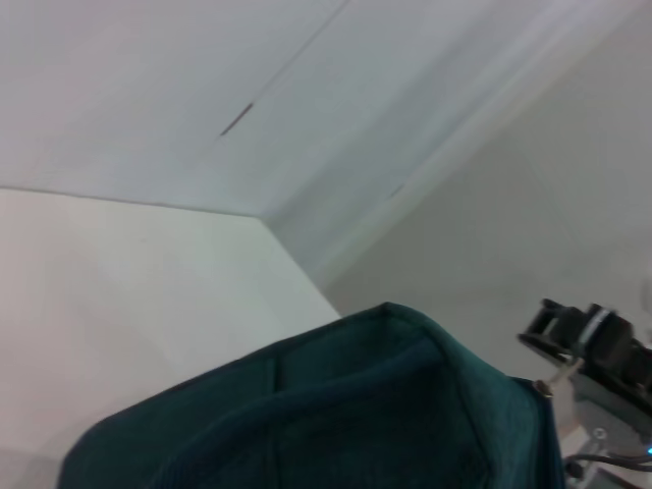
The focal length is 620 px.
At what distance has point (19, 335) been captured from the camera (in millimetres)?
375

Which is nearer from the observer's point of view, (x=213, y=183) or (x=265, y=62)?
(x=265, y=62)

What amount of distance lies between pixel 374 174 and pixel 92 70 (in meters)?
0.696

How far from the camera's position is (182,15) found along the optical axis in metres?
0.434

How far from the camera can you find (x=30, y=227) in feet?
1.493

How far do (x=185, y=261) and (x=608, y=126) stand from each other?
121.1 centimetres

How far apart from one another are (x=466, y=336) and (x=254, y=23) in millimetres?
1240

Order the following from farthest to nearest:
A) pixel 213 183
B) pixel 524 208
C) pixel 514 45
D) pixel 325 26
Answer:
pixel 524 208, pixel 514 45, pixel 213 183, pixel 325 26

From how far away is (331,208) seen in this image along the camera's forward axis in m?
1.073

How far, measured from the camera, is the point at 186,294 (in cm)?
56.8

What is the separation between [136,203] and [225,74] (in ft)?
0.543

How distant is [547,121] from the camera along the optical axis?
4.902 feet

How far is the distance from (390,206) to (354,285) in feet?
1.108

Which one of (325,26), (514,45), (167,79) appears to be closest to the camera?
(167,79)

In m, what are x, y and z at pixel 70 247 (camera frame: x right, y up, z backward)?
(-0.190, 0.000, -0.478)

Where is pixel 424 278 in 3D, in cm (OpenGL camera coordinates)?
(26.9, -8.1, -159.3)

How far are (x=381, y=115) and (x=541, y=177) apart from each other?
796 mm

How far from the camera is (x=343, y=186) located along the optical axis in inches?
40.00

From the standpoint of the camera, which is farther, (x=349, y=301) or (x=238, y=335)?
(x=349, y=301)

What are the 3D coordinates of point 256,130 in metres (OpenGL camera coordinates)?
(-0.066, 0.122, -0.648)

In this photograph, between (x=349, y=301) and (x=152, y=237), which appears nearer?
(x=152, y=237)

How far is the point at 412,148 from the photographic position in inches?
43.04

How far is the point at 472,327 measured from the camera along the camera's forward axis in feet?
5.184
